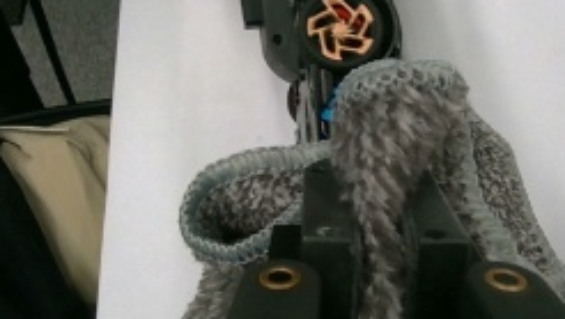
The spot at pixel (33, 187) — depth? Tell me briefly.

320 millimeters, roughly.

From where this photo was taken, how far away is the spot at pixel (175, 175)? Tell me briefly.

Somewhere near 218 millimeters.

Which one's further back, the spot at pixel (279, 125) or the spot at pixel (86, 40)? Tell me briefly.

The farther one is the spot at pixel (86, 40).

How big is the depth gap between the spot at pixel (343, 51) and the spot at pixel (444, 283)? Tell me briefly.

67 millimeters farther.

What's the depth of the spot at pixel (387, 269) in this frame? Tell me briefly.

The depth is 79 millimeters.

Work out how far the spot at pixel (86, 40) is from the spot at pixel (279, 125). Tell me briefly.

I'd say 1070 millimeters.

